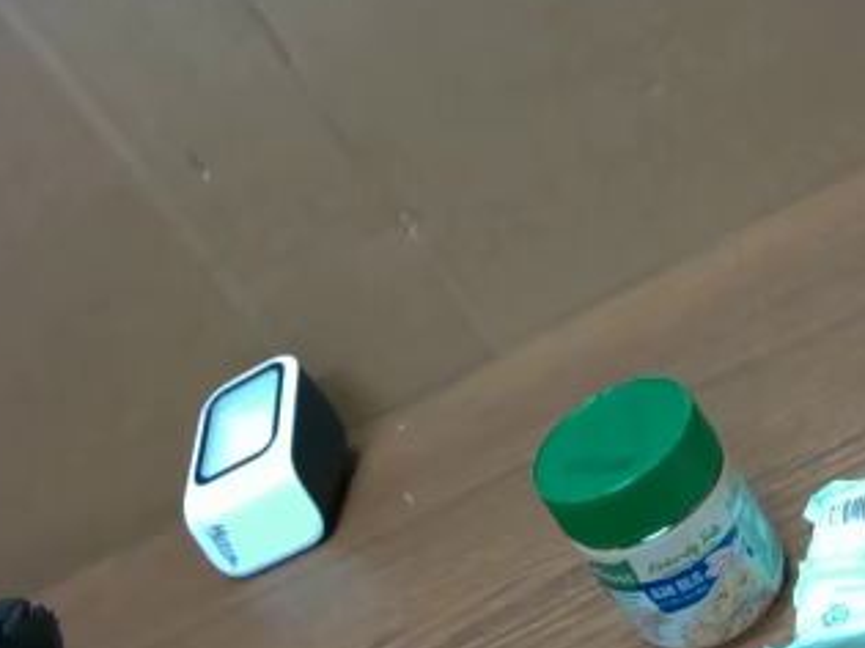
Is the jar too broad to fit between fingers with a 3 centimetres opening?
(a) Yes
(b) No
(a)
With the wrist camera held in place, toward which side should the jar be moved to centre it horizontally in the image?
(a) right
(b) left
(b)
